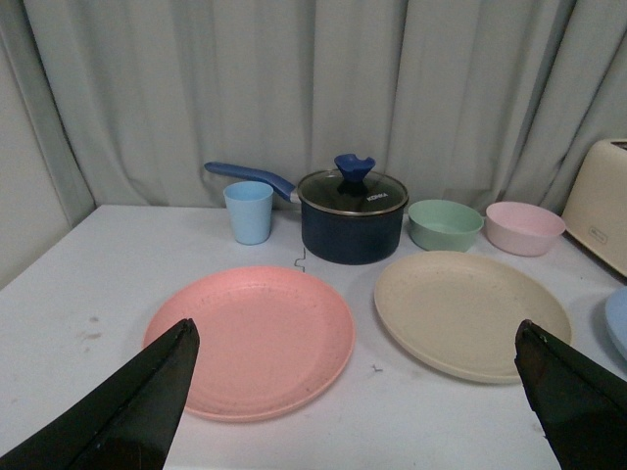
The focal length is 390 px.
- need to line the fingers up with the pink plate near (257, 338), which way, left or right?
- Left.
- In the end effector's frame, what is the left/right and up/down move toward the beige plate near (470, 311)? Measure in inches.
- 7.4 inches right; 9.9 inches down.
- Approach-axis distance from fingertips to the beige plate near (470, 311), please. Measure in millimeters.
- 299 millimeters.
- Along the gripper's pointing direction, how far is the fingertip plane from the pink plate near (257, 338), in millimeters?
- 254 millimeters.
